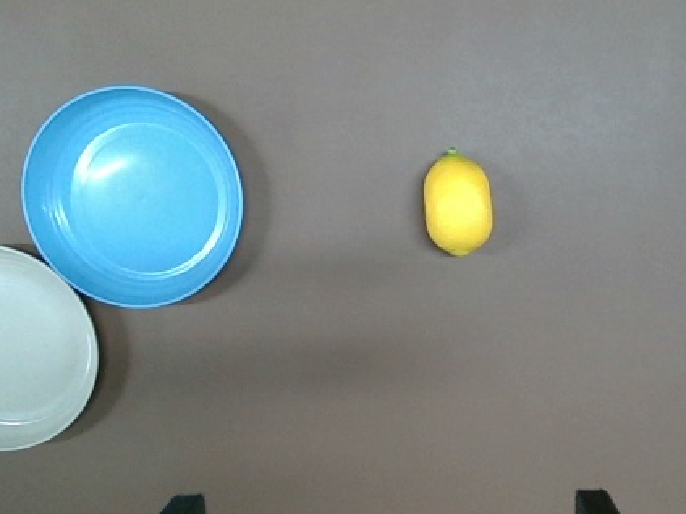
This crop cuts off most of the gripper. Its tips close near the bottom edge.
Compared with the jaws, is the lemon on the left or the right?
Right.
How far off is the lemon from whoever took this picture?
51.8 cm.
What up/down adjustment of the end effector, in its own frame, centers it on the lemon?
Up: 8.4 cm.
